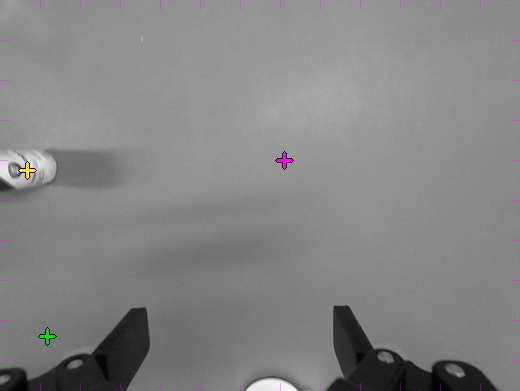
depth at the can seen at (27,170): 56.3 centimetres
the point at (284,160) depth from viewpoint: 64.0 centimetres
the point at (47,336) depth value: 73.2 centimetres
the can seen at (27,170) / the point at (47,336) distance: 41.9 centimetres
